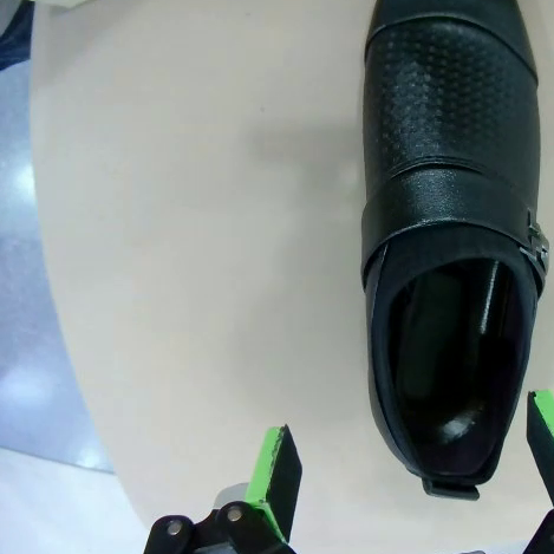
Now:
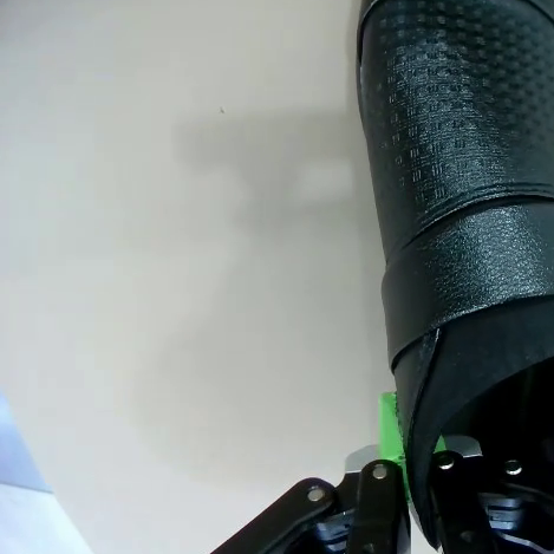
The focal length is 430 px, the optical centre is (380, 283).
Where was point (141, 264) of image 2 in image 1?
[196, 219]
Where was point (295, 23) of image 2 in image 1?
[321, 44]
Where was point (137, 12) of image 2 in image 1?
[202, 29]
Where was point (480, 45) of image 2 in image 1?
[442, 65]
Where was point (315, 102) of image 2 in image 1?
[334, 104]
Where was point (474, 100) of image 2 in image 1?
[428, 103]
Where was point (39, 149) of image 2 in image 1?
[120, 128]
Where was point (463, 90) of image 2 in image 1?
[423, 96]
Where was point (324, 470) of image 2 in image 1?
[327, 401]
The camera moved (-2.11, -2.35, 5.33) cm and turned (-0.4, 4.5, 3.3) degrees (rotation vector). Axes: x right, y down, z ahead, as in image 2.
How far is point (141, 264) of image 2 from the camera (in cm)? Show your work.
Same point in image 1: (196, 219)
Lens distortion: too large to triangulate
Estimated depth ≈ 16.7 cm
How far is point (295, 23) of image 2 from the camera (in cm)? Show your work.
Same point in image 1: (321, 44)
Lens distortion: too large to triangulate
Estimated depth ≈ 14.5 cm
